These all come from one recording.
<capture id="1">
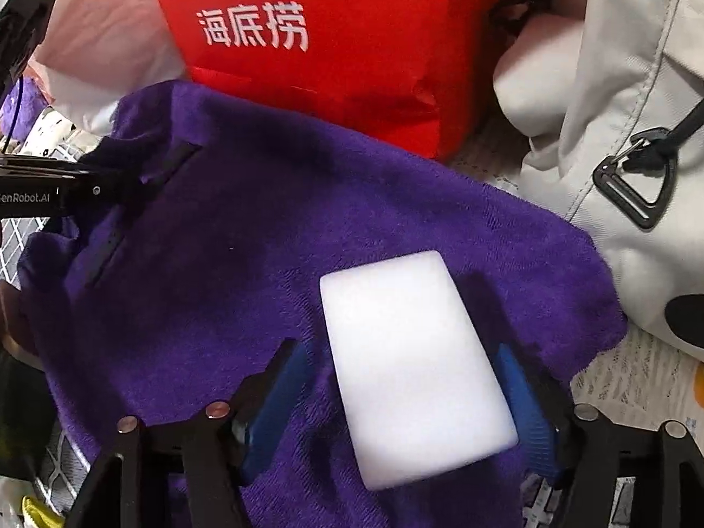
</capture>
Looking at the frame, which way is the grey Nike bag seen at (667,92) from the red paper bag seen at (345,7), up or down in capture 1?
down
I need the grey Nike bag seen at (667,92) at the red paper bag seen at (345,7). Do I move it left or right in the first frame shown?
left
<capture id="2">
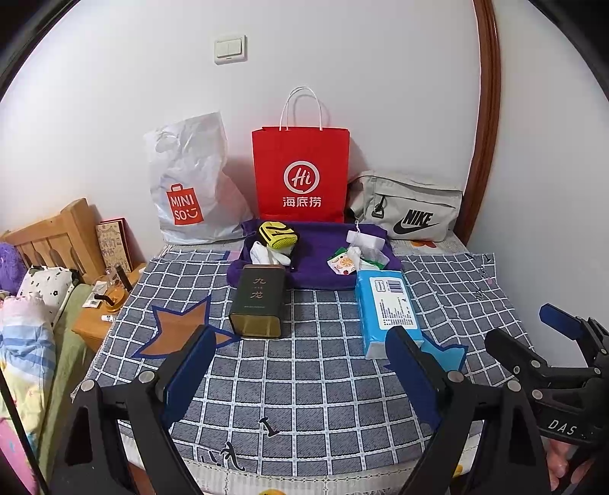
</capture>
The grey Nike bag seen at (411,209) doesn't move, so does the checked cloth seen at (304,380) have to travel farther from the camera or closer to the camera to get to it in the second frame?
farther
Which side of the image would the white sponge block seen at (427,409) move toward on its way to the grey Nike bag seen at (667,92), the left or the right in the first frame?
right
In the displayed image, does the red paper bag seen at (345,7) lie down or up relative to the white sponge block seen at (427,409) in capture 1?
up
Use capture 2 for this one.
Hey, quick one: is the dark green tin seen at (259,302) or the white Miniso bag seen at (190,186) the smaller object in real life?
the dark green tin
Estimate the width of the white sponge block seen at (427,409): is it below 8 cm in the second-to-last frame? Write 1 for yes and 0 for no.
1
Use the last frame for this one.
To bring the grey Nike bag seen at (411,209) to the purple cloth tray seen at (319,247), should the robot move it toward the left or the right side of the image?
left
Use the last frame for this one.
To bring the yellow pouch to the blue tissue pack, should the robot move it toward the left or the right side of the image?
right
